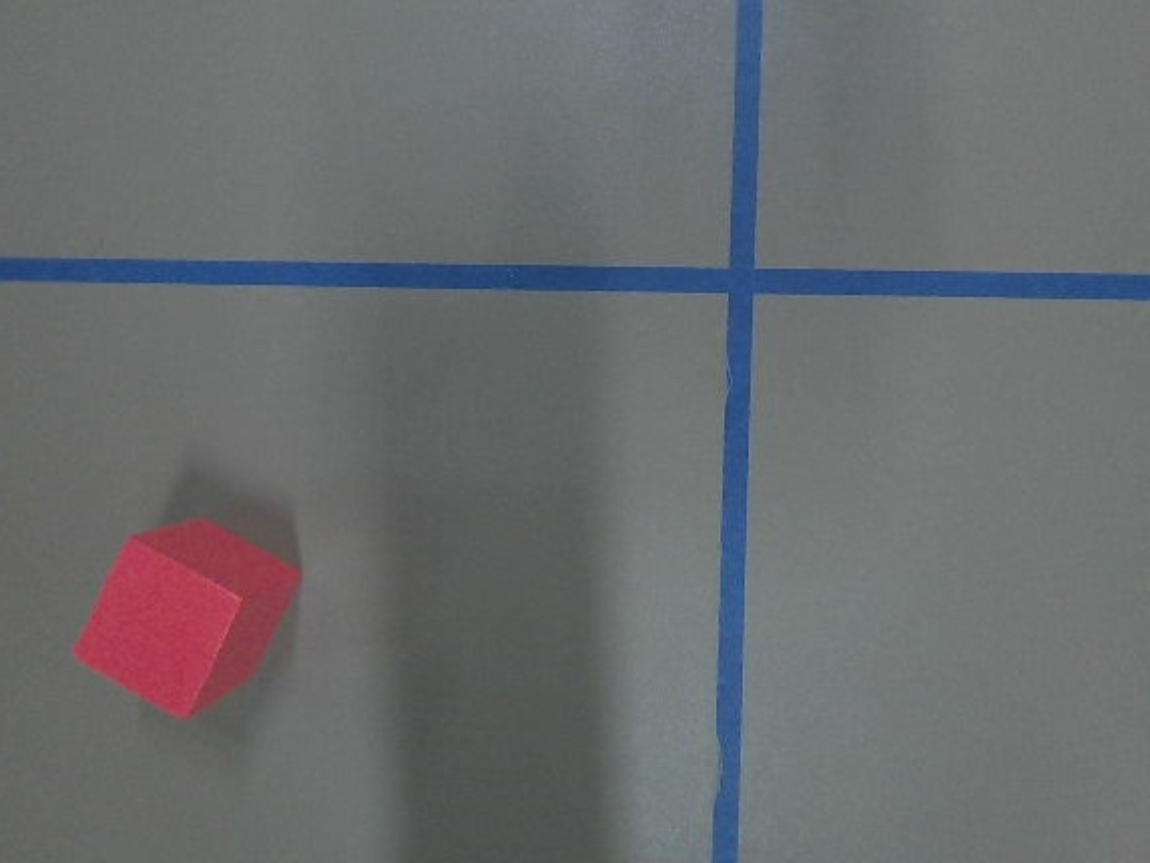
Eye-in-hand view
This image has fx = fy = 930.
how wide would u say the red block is about 6.7 cm
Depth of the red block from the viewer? about 33.6 cm
